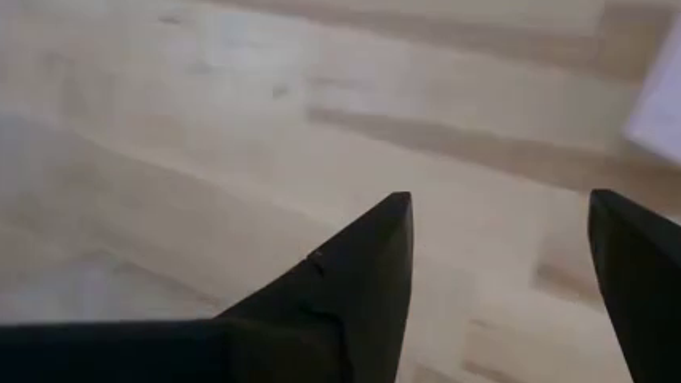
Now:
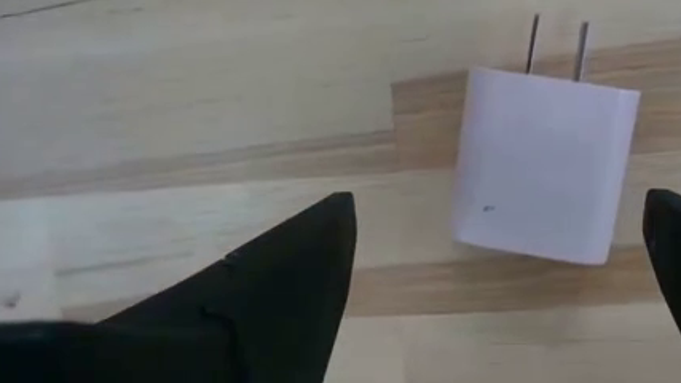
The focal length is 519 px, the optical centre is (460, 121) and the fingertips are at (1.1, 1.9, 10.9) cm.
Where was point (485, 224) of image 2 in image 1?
[655, 132]
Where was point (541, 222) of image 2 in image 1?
out of view
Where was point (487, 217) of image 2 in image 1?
[657, 128]
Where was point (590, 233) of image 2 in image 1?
out of view
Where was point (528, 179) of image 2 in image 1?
out of view
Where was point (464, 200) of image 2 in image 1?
[642, 111]
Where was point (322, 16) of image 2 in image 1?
out of view
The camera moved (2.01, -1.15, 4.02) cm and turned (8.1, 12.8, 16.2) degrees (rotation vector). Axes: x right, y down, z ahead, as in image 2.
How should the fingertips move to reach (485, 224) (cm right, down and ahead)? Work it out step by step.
In image 1: (655, 132)
Lens distortion: small
Corrected for the turn = (655, 132) rotated by (-8.1, -12.8, -16.2) degrees = (539, 166)
Parallax in y = 166 - 224 = -58 px
Pixels from centre = 166 - 121 = 45 px
Depth = (focal length · move down - pixels from centre · move ahead) / parallax = (519 · (-1.15) - 45 · 4.02) / (-58) = (-596.85 - 180.9) / (-58) = -777.75 / (-58) = 13.4 cm
Right of the camera = (x - centre x) · depth / focal length = (485 - 460) · 13.4 / 519 = 0.6 cm
Down from the camera = (y - centre y) · depth / focal length = (224 - 121) · 13.4 / 519 = 2.7 cm
Offset = (right, down, depth) - fingertips = (0.6, 2.7, 13.4) - (1.1, 1.9, 10.9) = (-0.5, 0.8, 2.5) cm
Is that point where the fingertips would close? no
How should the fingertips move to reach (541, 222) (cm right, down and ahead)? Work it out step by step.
In image 1: out of view, so can't triangulate
Depth ≈ 12.6 cm
Right of the camera = (x - centre x) · depth / focal length = (541 - 460) · 12.6 / 519 = 2.0 cm
Down from the camera = (y - centre y) · depth / focal length = (222 - 121) · 12.6 / 519 = 2.5 cm
Offset = (right, down, depth) - fingertips = (2.0, 2.5, 12.6) - (1.1, 1.9, 10.9) = (0.9, 0.6, 1.7) cm
Is that point where the fingertips would close? maybe
